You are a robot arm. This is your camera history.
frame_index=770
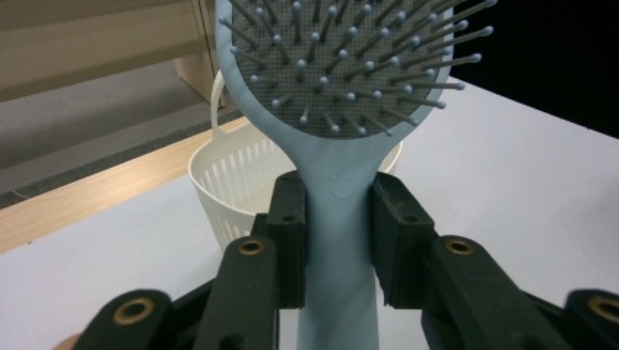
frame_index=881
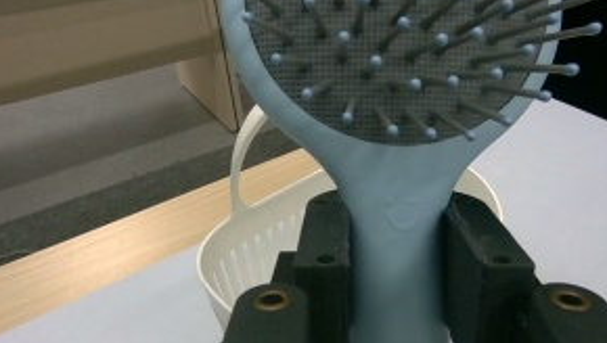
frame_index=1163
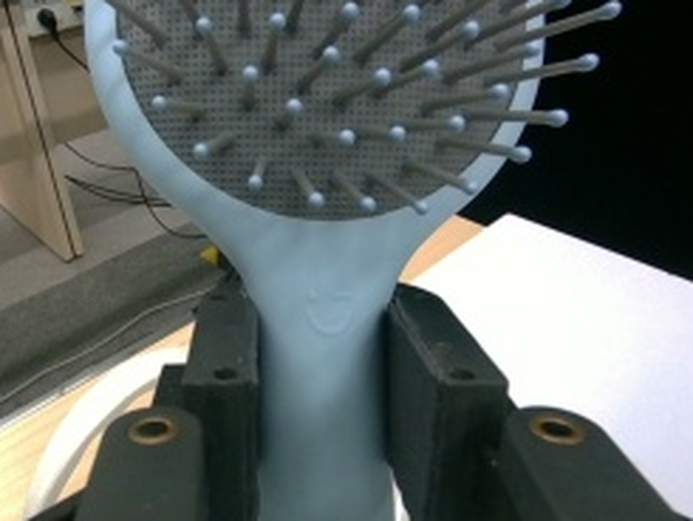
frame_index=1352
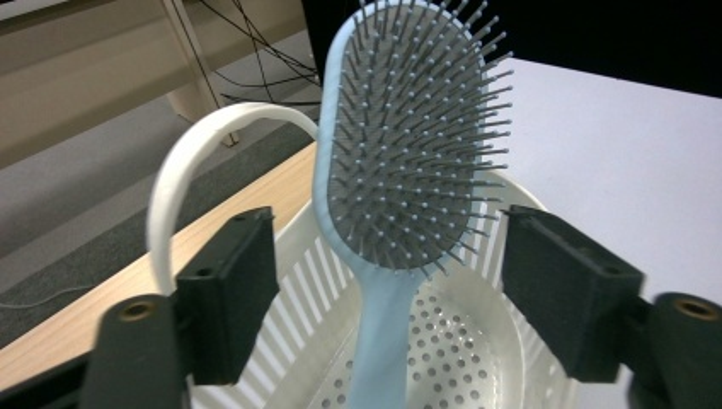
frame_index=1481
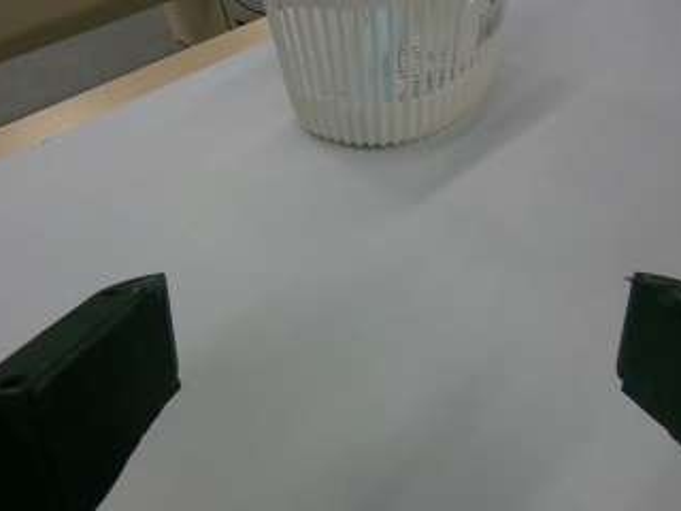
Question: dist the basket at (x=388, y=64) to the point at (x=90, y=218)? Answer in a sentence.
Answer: Going straight from the basket at (x=388, y=64) to the point at (x=90, y=218) covers 19 cm.

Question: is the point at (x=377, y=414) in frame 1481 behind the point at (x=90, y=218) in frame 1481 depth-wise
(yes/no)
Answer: No.

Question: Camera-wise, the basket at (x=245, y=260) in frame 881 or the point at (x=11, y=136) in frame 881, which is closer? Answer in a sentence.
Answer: Of the basket at (x=245, y=260) in frame 881 and the point at (x=11, y=136) in frame 881, the one in front from the camera's view is the basket at (x=245, y=260) in frame 881.

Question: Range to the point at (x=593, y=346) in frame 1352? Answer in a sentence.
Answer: The camera sees the point at (x=593, y=346) in frame 1352 at a depth of 7 cm.

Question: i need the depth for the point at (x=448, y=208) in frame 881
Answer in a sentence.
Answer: The camera is separated from the point at (x=448, y=208) in frame 881 by 9 cm.

